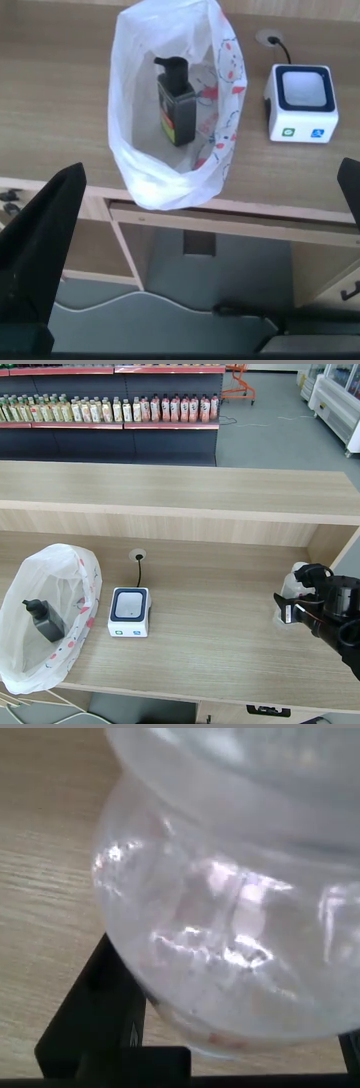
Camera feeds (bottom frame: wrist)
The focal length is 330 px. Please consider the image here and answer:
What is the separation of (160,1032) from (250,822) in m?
0.146

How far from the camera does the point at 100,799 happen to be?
0.816 ft

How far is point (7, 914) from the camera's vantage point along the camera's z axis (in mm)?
231

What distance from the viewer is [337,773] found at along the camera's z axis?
0.232m

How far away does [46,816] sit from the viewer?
0.818 ft

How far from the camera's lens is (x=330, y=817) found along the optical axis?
0.218 m

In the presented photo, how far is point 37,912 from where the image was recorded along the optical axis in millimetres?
230

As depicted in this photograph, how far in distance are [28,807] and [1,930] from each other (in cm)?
9.5

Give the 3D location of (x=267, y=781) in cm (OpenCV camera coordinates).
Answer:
(6.3, -9.2, 23.2)

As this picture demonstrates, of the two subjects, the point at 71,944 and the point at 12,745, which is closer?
the point at 71,944

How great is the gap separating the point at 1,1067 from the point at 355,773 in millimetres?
310

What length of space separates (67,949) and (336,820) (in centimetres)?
20.1

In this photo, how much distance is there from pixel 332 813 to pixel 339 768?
0.041 metres

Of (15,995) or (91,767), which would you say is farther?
(91,767)

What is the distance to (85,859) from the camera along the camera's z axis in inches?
9.35

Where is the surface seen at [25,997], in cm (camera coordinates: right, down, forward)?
(-9.9, 5.7, 21.5)

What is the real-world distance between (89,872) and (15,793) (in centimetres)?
9.1

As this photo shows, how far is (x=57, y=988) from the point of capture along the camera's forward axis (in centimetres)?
21.5

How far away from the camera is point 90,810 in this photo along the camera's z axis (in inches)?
9.73

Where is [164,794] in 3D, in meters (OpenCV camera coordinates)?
(-0.011, -0.081, 0.233)
